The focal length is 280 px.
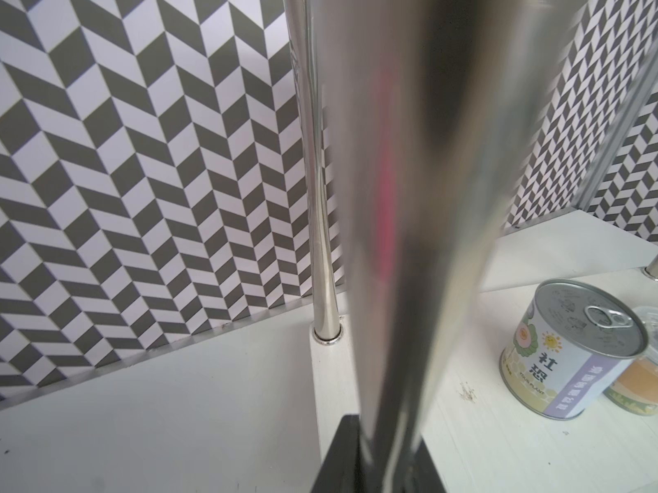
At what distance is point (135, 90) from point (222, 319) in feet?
0.827

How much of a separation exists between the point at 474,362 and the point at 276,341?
231mm

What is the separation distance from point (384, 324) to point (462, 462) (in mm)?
191

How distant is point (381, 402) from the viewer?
65 millimetres

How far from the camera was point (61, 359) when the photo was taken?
33.4 centimetres

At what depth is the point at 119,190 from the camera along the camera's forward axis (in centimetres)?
28.0

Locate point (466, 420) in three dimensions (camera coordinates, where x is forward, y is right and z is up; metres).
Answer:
(0.196, 0.107, -0.127)

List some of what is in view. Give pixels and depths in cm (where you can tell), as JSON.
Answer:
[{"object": "pull-tab can", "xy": [570, 353], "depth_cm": 16.3}, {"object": "chrome leg", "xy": [415, 213]}]

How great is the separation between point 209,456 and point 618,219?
0.931 meters

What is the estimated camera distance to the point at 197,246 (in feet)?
1.082

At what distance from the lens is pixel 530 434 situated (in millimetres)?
185

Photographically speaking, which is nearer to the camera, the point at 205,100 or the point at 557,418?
the point at 557,418

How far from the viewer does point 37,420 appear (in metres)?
0.300

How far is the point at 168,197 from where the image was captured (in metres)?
0.297

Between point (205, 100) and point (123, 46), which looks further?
point (205, 100)

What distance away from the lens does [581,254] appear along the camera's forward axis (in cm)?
47.4

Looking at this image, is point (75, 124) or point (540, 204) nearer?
point (75, 124)

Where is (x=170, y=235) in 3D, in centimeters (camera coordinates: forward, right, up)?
(31.4, -16.2, 0.9)
